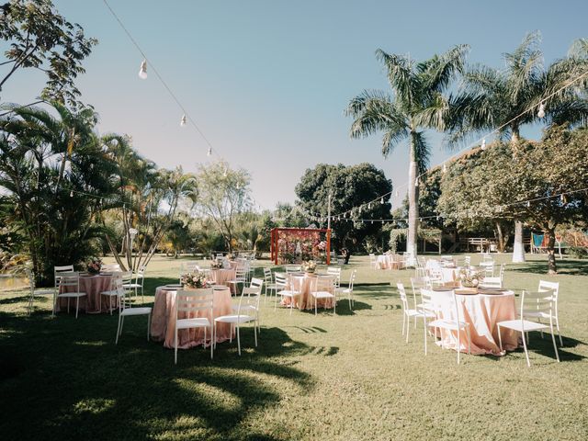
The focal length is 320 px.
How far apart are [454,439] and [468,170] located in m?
30.4

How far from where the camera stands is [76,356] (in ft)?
15.8

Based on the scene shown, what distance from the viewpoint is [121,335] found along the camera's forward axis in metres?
5.95

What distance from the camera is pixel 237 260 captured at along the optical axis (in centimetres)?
1486

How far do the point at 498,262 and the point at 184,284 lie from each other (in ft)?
71.9

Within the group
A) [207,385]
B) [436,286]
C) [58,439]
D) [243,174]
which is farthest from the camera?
[243,174]

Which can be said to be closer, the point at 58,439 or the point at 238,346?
the point at 58,439

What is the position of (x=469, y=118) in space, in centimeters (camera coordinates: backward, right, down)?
(-1789, 966, -560)

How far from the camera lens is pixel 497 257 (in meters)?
25.5

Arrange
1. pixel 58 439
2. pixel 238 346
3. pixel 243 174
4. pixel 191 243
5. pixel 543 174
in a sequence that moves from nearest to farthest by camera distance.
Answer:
pixel 58 439
pixel 238 346
pixel 543 174
pixel 243 174
pixel 191 243

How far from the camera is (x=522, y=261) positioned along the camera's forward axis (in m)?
20.6

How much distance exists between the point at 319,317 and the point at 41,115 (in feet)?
35.6

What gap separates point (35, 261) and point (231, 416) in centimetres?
1109

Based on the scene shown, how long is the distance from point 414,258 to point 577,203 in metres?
7.82

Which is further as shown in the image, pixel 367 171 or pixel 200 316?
pixel 367 171

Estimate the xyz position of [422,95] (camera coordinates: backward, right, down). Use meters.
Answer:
(-17.44, 6.89, -6.74)

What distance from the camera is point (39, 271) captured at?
426 inches

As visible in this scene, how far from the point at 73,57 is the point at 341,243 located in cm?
2806

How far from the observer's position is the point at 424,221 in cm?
3566

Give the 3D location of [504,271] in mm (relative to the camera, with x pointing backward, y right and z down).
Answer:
(-16844, 10954, 2649)

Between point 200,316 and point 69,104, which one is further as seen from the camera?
point 69,104

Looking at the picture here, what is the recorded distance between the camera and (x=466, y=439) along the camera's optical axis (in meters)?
2.94

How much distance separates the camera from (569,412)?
133 inches
